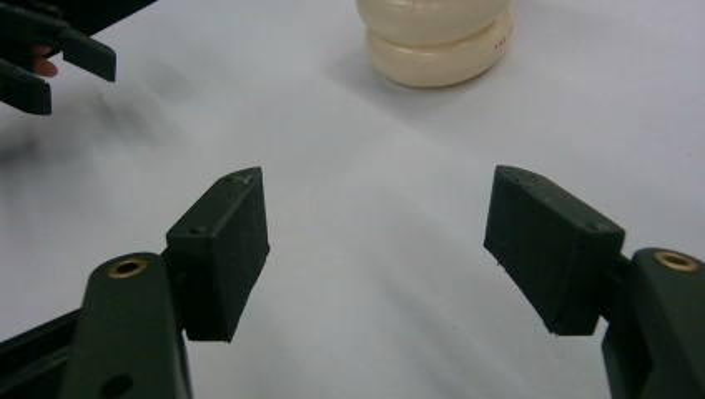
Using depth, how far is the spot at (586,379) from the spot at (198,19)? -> Best guess: 465 mm.
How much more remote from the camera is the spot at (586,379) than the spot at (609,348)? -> The spot at (586,379) is farther by 65 mm.
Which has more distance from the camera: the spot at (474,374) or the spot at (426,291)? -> Probably the spot at (426,291).
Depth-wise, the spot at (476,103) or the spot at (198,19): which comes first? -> Closer: the spot at (476,103)
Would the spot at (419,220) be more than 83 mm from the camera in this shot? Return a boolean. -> true
